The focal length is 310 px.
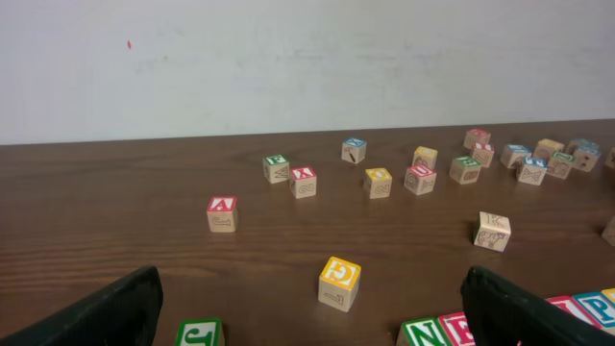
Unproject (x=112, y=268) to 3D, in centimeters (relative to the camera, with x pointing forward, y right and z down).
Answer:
(31.7, -20.1, 9.7)

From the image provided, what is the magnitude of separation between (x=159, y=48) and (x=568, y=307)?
623 millimetres

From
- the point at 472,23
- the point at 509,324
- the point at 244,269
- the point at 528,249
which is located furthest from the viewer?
the point at 472,23

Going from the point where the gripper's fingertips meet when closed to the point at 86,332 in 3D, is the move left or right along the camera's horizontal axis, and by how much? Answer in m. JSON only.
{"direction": "left", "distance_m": 0.047}

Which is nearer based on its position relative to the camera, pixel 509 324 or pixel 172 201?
pixel 509 324

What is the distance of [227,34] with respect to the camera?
52.5 cm

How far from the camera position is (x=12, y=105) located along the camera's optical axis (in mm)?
534

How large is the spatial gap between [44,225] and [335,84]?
1.600 ft

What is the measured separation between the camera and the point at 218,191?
1.447ft

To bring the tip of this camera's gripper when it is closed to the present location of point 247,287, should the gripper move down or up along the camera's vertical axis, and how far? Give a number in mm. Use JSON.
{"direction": "down", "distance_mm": 76}

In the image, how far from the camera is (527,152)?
49.2 cm

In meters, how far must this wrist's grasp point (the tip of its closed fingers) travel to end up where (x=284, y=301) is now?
0.211

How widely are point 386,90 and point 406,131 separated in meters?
0.094

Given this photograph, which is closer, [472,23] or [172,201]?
[172,201]

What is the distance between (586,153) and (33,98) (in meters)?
0.925

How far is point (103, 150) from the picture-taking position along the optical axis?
0.550 meters

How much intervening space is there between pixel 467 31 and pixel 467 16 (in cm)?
2.5

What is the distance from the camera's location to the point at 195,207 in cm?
40.9

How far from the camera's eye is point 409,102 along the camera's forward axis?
24.76 inches

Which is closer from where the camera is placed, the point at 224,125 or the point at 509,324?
the point at 509,324

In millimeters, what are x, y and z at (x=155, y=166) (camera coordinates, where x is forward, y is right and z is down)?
(503, -250, -11)

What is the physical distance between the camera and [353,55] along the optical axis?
0.569 meters

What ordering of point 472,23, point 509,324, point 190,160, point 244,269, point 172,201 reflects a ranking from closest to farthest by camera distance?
1. point 509,324
2. point 244,269
3. point 172,201
4. point 190,160
5. point 472,23

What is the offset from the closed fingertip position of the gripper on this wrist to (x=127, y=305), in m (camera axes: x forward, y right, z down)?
(-0.016, -0.045, 0.000)

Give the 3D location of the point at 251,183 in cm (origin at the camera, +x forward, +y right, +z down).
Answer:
(46.2, -8.6, 1.4)

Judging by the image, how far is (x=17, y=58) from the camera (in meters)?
0.500

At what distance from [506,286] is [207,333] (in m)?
0.214
